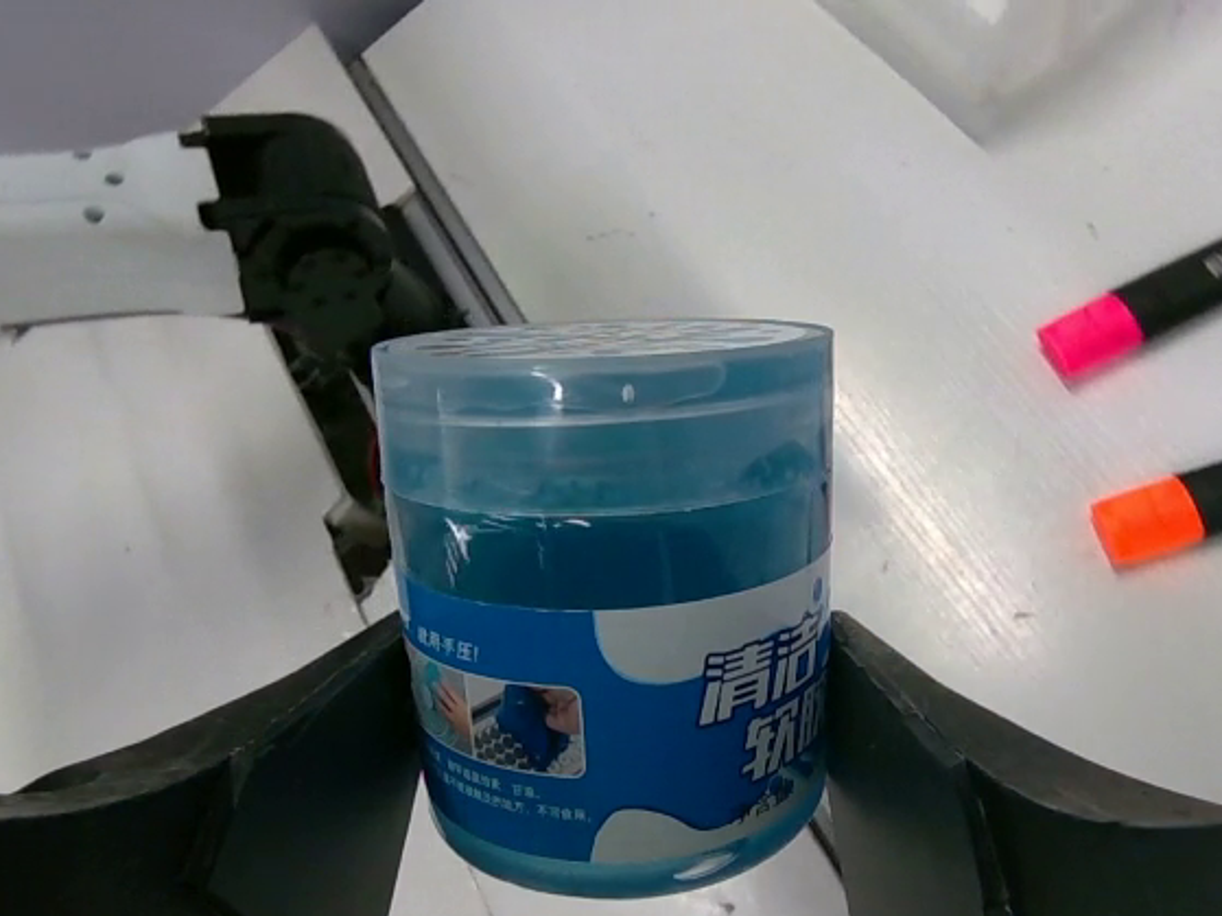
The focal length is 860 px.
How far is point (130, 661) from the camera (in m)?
0.508
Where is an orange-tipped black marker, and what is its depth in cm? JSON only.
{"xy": [1159, 519], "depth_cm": 32.4}
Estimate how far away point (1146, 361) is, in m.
0.355
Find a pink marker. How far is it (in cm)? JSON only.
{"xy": [1111, 326], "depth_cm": 35.0}
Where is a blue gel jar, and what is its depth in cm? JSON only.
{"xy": [606, 490], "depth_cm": 9.5}
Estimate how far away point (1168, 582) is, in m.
0.330
